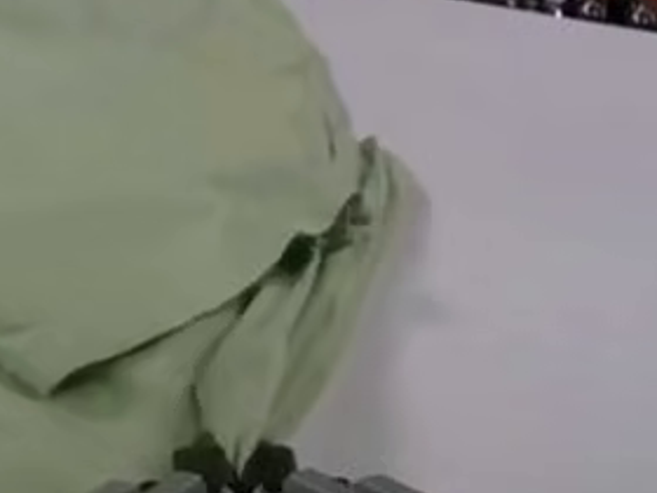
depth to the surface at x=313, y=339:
26.9 centimeters
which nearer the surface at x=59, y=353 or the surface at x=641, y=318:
the surface at x=59, y=353
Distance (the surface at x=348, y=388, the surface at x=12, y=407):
10.8 centimeters
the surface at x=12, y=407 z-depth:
22.4 centimeters
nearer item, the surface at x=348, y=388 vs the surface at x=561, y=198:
the surface at x=348, y=388
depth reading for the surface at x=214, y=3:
45.4 centimeters
